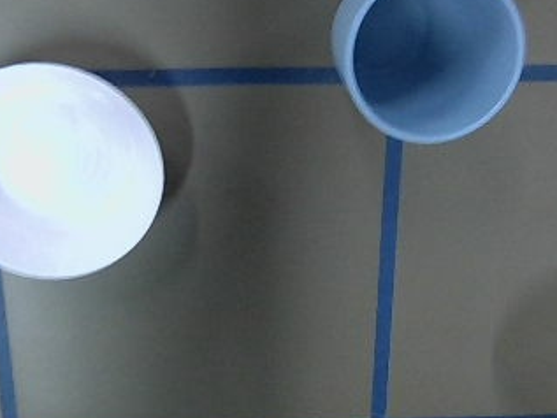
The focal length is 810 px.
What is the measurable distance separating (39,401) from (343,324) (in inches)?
8.39

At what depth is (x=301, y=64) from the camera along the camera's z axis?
0.479m

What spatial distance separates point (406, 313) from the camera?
544 millimetres

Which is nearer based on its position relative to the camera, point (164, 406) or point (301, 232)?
point (301, 232)

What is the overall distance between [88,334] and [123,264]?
0.056 m

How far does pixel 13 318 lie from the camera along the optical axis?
527 millimetres

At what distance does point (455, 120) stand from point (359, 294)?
16.5cm

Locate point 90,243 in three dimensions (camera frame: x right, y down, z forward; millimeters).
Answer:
(-113, 21, 482)

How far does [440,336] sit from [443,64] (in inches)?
7.69

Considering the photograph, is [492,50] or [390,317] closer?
[492,50]

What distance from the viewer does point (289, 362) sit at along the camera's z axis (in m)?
0.551

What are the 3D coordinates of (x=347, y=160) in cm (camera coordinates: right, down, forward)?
(4.2, -3.0, 50.5)

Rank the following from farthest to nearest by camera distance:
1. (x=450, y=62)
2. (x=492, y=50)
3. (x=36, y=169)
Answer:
(x=36, y=169), (x=450, y=62), (x=492, y=50)

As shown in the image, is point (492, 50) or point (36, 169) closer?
point (492, 50)

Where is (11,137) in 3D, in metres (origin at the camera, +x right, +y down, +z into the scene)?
(-0.157, -0.042, 0.472)

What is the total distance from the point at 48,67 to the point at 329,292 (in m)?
0.227

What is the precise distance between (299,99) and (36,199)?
170mm

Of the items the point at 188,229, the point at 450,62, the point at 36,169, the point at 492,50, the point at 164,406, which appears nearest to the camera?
the point at 492,50

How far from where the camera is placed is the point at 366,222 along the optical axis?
52.0cm

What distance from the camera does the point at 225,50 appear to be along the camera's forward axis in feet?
1.556

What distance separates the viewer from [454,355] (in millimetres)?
555

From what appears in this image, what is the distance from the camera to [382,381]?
556 millimetres

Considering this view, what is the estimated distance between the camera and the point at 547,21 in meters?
0.483
